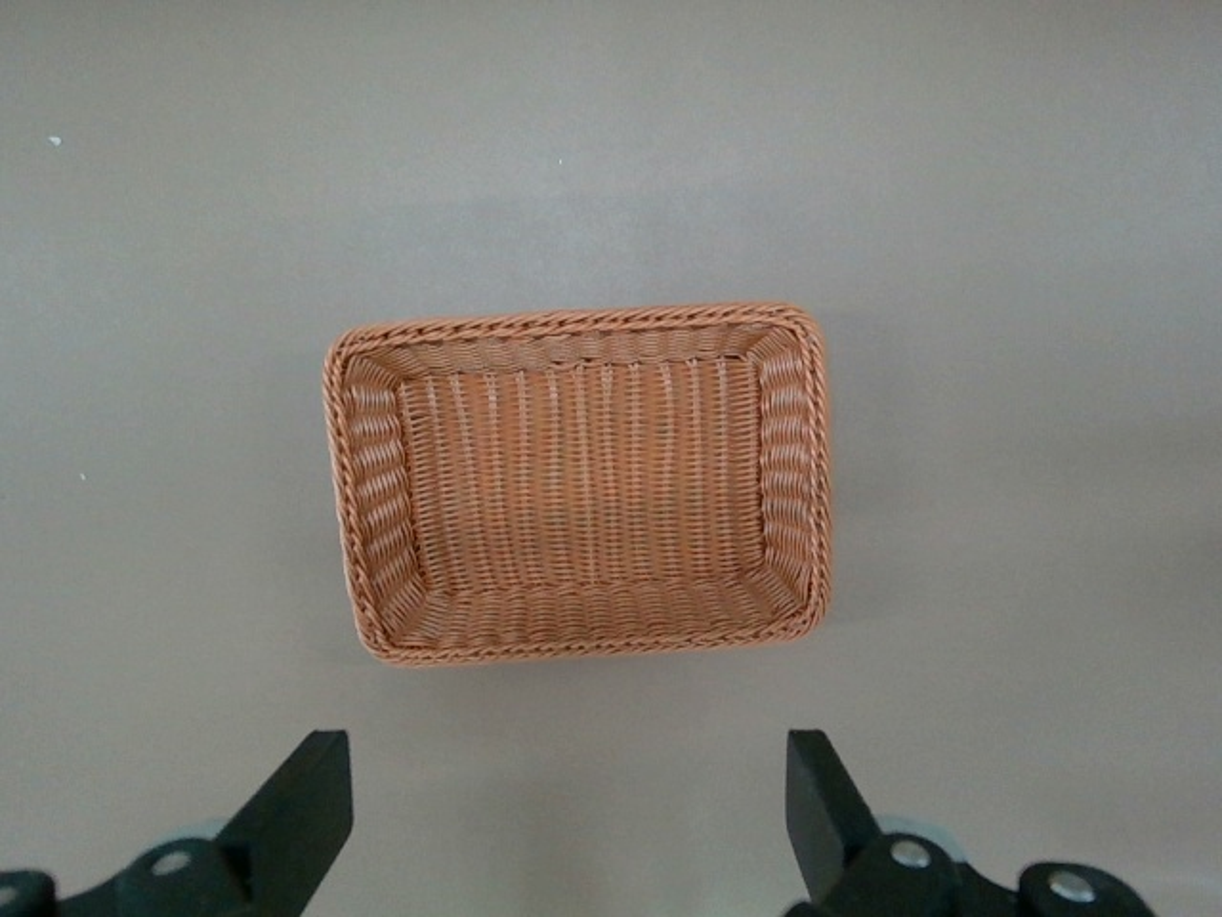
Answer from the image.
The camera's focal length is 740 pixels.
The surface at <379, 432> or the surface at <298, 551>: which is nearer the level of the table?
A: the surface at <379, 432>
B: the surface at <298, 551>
B
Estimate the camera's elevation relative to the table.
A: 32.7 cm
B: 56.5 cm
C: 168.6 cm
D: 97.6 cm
B
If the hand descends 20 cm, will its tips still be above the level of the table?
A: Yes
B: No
A
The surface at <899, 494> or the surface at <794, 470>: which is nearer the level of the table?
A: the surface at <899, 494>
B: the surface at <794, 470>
A
